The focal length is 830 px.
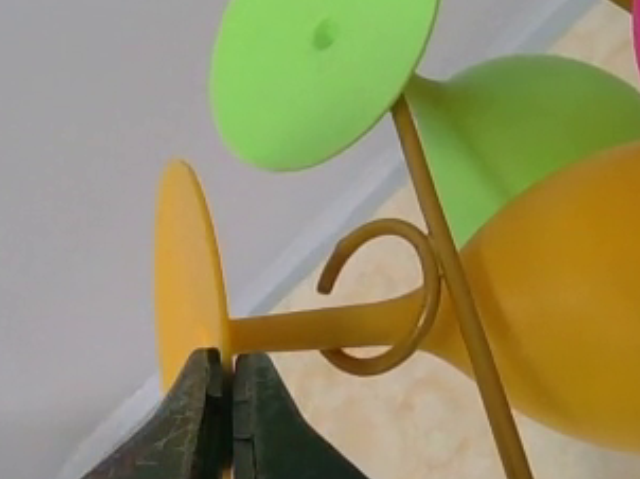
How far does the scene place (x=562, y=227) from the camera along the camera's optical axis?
184mm

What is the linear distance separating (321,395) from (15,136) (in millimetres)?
308

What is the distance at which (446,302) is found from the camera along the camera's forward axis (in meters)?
0.18

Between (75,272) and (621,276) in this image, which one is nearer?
(621,276)

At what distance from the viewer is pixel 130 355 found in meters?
0.80

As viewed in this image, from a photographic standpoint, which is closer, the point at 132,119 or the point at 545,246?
the point at 545,246

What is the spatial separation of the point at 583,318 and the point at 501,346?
1.8 cm

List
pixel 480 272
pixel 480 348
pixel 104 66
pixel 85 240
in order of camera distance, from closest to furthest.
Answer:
pixel 480 348 → pixel 480 272 → pixel 104 66 → pixel 85 240

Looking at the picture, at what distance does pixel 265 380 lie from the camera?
0.12 m

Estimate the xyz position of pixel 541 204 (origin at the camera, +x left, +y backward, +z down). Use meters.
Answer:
(-0.049, -0.190, -0.008)

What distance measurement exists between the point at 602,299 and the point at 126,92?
0.45 m

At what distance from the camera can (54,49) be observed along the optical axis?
0.53m

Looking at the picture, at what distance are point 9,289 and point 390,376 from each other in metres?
0.33

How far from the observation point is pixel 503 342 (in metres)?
0.18

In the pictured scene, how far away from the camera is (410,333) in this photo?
17.8cm

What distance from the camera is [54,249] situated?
26.14 inches

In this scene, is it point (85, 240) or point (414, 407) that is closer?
point (414, 407)

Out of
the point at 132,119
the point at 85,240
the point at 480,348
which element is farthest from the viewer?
the point at 85,240

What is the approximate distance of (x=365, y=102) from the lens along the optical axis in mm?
192

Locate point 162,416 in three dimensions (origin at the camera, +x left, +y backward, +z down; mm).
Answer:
(21, -109, 24)

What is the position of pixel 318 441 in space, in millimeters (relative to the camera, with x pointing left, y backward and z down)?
(0, -101, 25)

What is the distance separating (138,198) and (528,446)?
1.109 ft

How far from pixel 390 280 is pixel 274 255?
135 millimetres
